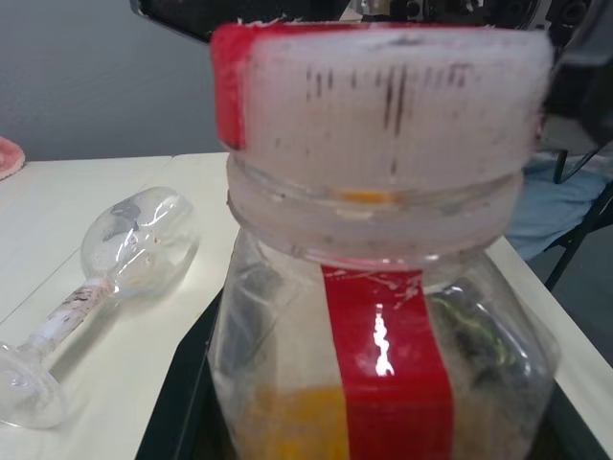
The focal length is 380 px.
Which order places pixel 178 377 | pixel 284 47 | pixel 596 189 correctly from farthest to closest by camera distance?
pixel 596 189 → pixel 284 47 → pixel 178 377

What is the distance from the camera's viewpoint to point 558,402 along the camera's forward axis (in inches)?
2.48

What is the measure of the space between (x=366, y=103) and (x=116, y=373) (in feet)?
0.800

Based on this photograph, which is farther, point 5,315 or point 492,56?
point 5,315

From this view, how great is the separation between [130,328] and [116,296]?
0.094 feet

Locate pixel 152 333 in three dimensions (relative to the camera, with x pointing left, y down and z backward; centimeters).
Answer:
(11.3, 7.4, -27.6)

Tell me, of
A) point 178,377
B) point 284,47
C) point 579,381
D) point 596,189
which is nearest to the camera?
point 178,377

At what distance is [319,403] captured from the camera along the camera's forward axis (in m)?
0.064

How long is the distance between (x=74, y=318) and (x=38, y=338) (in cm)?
2.1

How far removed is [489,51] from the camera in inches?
3.92

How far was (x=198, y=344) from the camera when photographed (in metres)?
0.069

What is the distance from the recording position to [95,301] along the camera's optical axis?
23.7cm

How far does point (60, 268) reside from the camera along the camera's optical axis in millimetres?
354

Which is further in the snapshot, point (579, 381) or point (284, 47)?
point (579, 381)

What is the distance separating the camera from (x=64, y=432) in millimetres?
211

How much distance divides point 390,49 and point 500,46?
0.126ft

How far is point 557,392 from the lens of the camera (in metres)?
0.065

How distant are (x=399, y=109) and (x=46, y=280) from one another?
1.220 ft

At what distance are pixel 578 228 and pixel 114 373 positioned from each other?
987mm

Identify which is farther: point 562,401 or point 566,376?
point 566,376

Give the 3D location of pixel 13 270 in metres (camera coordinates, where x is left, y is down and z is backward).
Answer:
(0.283, 0.037, -0.361)

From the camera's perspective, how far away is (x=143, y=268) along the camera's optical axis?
278 mm

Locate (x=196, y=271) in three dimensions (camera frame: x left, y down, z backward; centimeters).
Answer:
(9.8, 3.5, -33.8)
